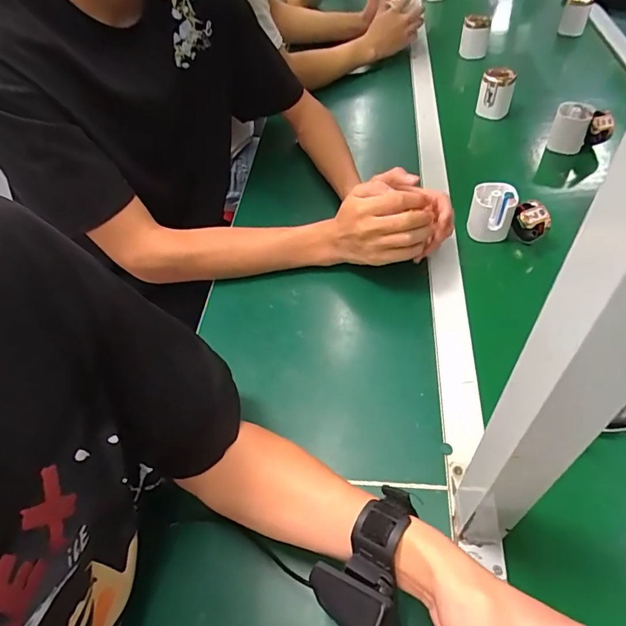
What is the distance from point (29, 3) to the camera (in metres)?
0.522

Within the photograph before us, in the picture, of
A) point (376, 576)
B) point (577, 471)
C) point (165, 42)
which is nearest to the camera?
point (376, 576)

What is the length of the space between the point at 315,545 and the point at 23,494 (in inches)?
8.17

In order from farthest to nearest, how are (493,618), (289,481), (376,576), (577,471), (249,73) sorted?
(249,73), (577,471), (289,481), (376,576), (493,618)

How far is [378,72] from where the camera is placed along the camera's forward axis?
106.3 cm

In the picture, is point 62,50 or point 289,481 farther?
point 62,50

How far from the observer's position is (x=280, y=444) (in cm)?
40.2

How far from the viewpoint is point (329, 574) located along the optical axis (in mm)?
321

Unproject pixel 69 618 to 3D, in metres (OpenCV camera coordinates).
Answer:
(-0.146, 0.183, 0.277)

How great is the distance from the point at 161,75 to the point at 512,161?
62.0 centimetres

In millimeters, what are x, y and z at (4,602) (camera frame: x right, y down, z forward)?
(-144, 136, 216)

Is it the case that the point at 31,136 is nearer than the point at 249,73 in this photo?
Yes

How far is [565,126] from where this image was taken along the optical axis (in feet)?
2.504

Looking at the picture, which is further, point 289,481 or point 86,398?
point 289,481

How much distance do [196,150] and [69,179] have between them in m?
0.189

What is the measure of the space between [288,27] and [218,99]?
0.713 metres

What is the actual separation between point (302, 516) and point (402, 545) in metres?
0.080

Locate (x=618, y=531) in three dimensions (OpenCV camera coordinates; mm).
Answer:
(275, 197, 407)

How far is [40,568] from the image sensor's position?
240 millimetres

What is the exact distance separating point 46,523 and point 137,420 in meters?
0.084

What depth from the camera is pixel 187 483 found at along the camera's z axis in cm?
40.7

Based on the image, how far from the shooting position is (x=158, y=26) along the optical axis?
2.133 feet

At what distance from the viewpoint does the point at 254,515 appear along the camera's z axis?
375mm
